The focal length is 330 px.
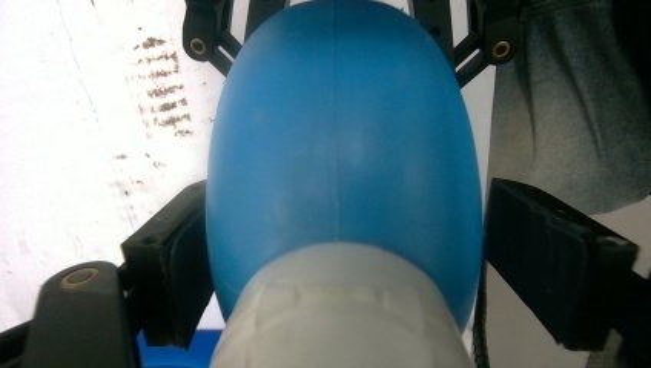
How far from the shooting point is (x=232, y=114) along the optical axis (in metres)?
0.071

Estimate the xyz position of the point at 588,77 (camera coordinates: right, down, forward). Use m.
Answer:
(0.254, -0.103, 0.319)

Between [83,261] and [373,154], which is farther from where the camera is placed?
[83,261]

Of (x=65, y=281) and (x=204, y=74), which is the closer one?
(x=65, y=281)

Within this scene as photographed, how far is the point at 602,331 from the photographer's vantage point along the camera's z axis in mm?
70

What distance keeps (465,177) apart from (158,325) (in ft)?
0.247

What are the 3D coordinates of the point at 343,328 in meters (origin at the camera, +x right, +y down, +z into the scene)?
(0.002, 0.021, 0.048)

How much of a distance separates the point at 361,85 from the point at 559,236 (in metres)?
0.054

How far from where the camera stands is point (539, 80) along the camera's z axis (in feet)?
1.129

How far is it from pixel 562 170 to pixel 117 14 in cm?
41.3

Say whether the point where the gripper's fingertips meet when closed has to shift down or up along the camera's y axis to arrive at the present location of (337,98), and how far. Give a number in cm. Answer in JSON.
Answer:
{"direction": "up", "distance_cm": 2.4}

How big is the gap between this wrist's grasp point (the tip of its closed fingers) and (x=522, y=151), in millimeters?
308

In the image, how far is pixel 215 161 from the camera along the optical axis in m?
0.074

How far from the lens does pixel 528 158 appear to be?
0.344m

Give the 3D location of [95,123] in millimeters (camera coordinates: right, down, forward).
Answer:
(-181, -48, 261)

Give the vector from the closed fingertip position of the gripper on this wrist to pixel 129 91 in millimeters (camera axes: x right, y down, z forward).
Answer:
(-158, -78, 136)

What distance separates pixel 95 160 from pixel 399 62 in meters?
0.288

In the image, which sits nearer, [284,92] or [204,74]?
[284,92]

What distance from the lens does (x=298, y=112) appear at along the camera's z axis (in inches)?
2.58

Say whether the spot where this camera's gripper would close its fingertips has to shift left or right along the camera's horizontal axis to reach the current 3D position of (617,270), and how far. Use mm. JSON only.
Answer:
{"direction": "right", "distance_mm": 49}

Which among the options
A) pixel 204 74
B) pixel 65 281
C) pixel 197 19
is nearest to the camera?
pixel 65 281

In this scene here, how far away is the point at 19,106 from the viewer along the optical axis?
260 millimetres

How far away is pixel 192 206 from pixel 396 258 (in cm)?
5.3

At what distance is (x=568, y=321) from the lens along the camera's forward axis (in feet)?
0.233

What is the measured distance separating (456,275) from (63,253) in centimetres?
36.3

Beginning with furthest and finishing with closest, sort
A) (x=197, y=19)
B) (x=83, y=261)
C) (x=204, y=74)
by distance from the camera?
1. (x=83, y=261)
2. (x=204, y=74)
3. (x=197, y=19)

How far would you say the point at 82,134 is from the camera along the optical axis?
10.41 inches
